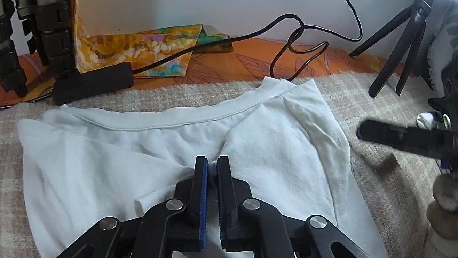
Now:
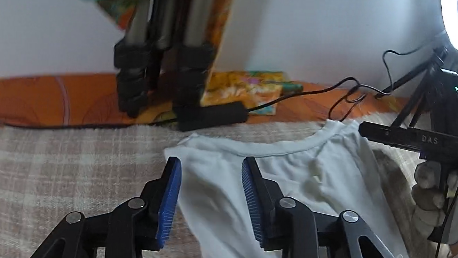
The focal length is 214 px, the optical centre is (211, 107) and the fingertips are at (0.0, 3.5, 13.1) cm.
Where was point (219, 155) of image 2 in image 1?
[84, 130]
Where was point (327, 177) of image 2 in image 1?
[251, 156]
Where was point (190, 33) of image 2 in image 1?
out of view
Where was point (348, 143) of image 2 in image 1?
[295, 108]
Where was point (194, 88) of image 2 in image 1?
[62, 54]
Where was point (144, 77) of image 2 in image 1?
[17, 51]
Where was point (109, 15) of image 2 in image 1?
out of view
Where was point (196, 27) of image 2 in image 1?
out of view
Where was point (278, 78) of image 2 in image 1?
[193, 31]
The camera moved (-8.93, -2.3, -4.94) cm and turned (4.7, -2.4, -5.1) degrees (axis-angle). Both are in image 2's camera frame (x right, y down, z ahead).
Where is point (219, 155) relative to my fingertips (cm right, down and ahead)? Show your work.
In image 1: (84, 130)
Lens distortion: too large to triangulate
Estimated depth ≈ 17.5 cm
Right of the camera = (x − centre x) × depth ÷ focal length = (219 − 211) × 17.5 ÷ 214 = 0.7 cm
Down from the camera = (y − centre y) × depth ÷ focal length = (155 − 107) × 17.5 ÷ 214 = 3.9 cm
From the fingertips = (right, down, depth) − fingertips = (0.7, 3.9, 17.5) − (0.0, 3.5, 13.1) = (0.7, 0.4, 4.4) cm
Between the fingers? no
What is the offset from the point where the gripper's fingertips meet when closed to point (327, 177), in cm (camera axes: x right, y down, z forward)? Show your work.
In image 1: (251, 156)
Lens distortion: too large to triangulate
Estimated depth ≈ 18.9 cm
Right of the camera ≈ 12.0 cm
Down from the camera ≈ 7.3 cm
From the fingertips = (right, down, depth) − fingertips = (12.0, 7.3, 18.9) − (0.0, 3.5, 13.1) = (12.0, 3.8, 5.8) cm
Between the fingers? no
